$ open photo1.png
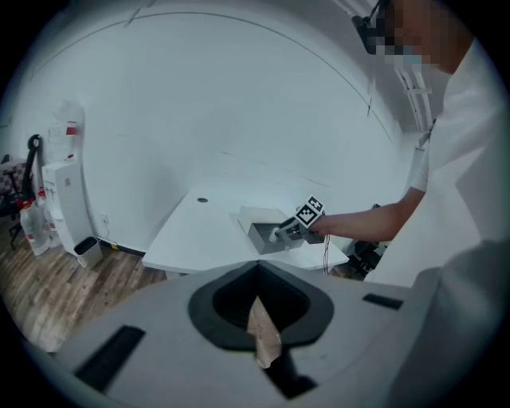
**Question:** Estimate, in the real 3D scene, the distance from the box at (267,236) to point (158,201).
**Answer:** about 30.8 inches

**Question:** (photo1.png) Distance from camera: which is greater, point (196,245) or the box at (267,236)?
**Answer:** the box at (267,236)

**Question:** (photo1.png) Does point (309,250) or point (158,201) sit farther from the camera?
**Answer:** point (158,201)

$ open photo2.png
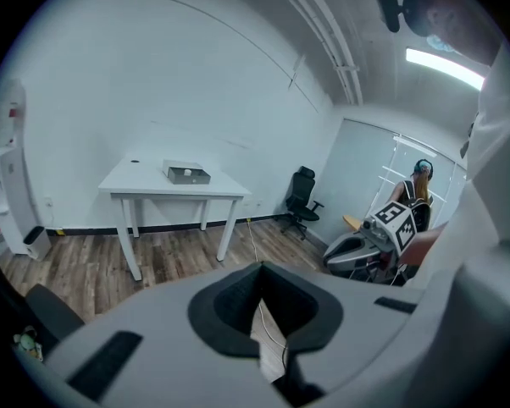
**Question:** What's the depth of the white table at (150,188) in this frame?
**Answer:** about 19.7 inches

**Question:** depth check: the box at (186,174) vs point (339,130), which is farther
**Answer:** point (339,130)

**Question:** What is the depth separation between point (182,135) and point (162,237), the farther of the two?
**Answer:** about 8.7 inches

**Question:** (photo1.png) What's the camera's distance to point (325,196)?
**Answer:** about 41.4 inches

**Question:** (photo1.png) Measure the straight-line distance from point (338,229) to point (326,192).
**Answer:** about 32.5 inches

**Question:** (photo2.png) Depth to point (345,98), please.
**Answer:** about 67.3 inches

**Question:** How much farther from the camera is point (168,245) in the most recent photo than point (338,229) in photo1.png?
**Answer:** 29.6 inches

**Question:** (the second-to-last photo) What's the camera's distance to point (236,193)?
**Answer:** about 33.0 inches

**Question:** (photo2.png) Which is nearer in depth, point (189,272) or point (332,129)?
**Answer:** point (189,272)

